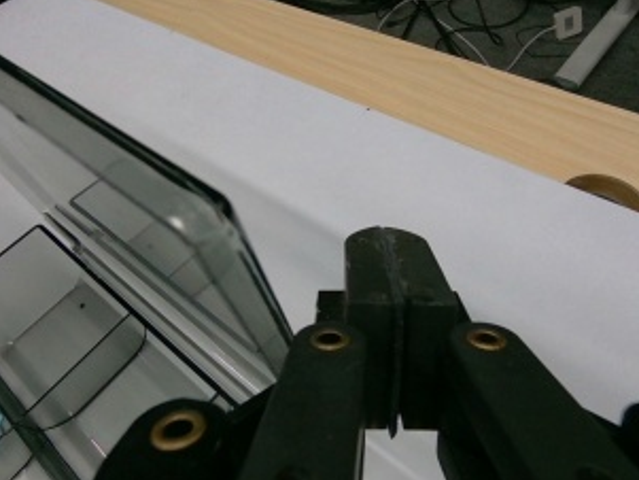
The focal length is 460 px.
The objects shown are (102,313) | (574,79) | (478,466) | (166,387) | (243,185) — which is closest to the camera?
(478,466)

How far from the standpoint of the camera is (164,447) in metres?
0.055

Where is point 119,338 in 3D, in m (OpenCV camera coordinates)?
(-0.089, 0.044, 0.210)

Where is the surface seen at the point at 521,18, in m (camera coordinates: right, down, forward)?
(0.609, -0.670, 1.351)

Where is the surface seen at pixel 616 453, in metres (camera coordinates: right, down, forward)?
(0.032, 0.023, 0.048)

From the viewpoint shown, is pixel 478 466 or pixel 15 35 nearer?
pixel 478 466

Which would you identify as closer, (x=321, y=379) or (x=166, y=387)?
(x=321, y=379)

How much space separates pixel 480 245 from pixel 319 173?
0.101 metres

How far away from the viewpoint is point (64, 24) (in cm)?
41.8

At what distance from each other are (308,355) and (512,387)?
0.092 feet

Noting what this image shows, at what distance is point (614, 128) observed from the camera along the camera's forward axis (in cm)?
28.4

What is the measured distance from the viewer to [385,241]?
104mm

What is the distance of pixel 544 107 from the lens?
30.3 cm

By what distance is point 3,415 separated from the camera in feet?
0.709

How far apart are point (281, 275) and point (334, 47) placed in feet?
0.740

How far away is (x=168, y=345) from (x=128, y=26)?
31.0cm

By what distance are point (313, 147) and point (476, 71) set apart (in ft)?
0.479

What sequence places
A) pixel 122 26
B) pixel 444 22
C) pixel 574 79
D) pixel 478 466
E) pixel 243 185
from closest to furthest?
pixel 478 466, pixel 243 185, pixel 122 26, pixel 574 79, pixel 444 22

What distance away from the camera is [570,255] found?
0.215m

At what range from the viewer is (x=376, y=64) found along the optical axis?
1.164ft

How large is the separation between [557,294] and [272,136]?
18.8 cm

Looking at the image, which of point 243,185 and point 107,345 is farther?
point 243,185

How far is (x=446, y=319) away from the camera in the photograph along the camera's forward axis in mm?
76
